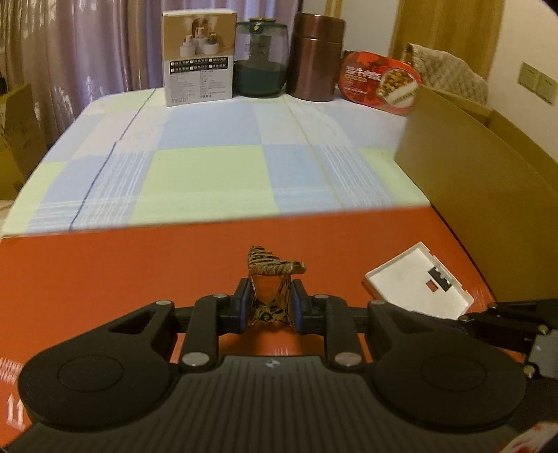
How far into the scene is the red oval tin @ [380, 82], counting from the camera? Roughly 19.7 inches
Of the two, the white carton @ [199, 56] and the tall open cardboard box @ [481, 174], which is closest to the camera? The tall open cardboard box
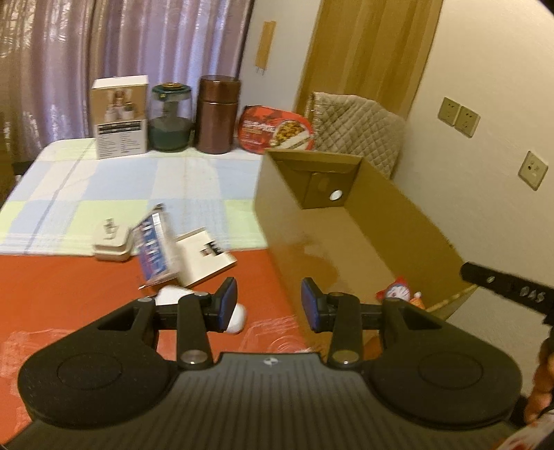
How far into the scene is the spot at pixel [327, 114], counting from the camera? Roughly 28.7 inches
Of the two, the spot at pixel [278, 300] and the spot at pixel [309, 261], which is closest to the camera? The spot at pixel [309, 261]
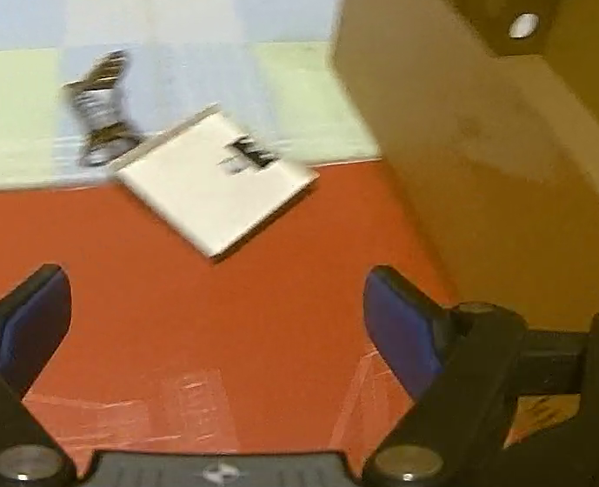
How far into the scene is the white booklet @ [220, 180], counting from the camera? Roughly 15.3 inches
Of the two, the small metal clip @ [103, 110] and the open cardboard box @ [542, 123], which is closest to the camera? The open cardboard box
